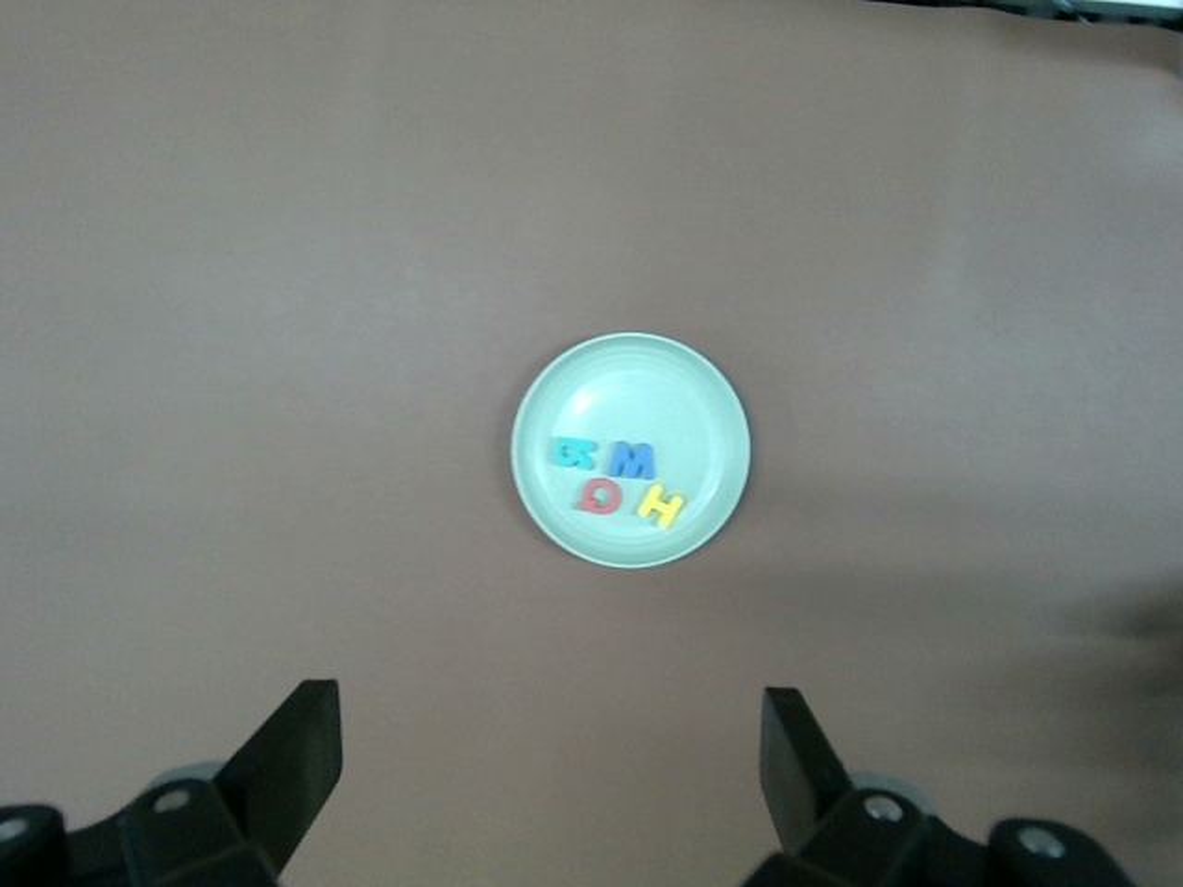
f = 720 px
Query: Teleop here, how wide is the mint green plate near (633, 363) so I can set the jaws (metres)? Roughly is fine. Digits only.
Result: 0.20
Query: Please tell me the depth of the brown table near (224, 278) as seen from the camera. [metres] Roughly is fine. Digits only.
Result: 0.62
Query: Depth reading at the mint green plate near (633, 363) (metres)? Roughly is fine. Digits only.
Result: 0.62
